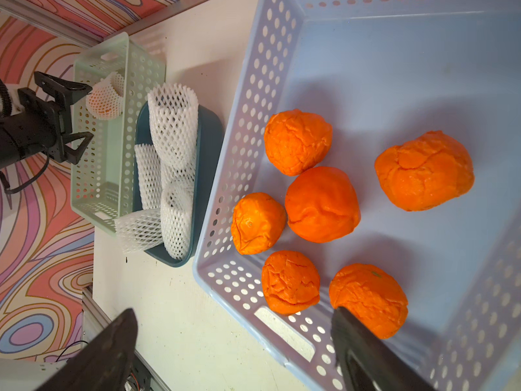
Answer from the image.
How much left-right adjustment before the fingers are lined up with the lavender basket near (221, 189)? Answer in inches.
0.8 in left.
How far should the end effector advance along its axis to be level with the lavender basket near (221, 189)? Answer in inches.
~7.1 in.
